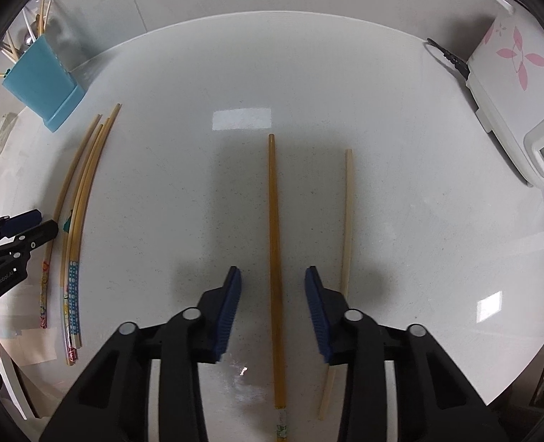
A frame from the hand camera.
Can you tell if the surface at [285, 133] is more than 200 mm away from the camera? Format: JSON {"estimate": false}
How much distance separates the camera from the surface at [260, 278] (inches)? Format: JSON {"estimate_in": 5.1}
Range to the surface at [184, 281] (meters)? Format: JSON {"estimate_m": 0.129}
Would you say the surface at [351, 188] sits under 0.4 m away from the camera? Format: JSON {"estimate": true}
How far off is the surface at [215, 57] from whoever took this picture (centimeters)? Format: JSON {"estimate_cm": 18.2}
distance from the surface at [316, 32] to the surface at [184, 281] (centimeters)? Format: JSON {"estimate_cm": 30.3}
